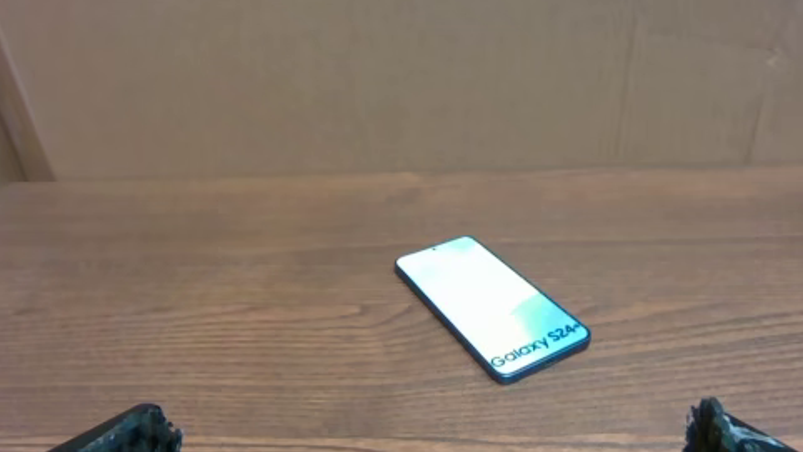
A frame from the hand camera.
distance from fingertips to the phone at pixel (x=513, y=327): 27.5 centimeters
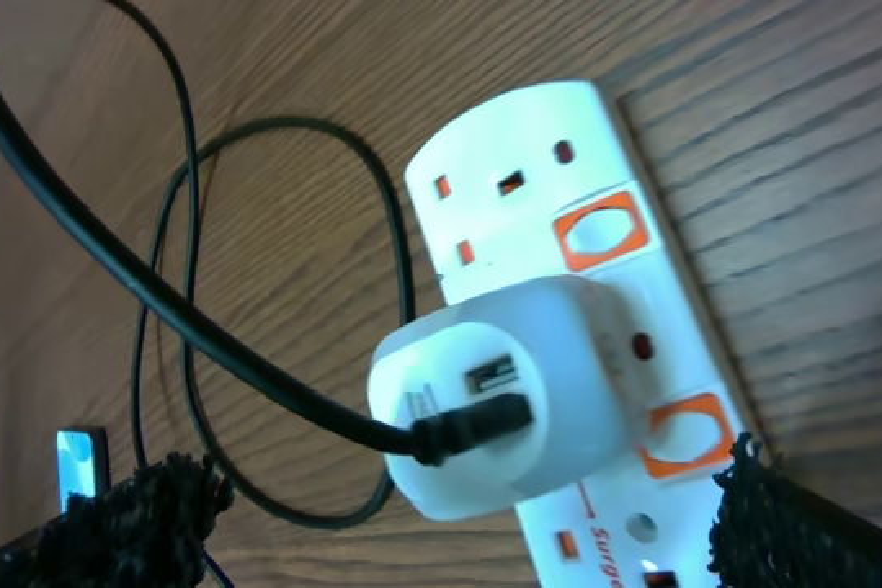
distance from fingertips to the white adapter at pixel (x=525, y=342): 3.1 centimeters
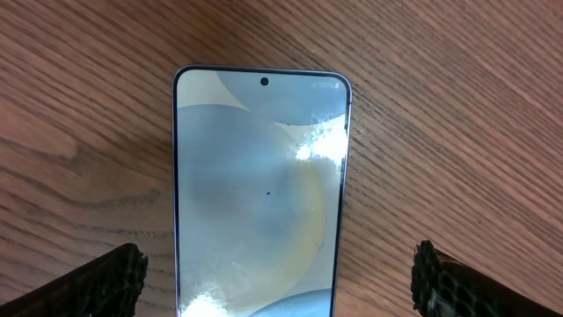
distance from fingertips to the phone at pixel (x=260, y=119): 5.8 centimeters
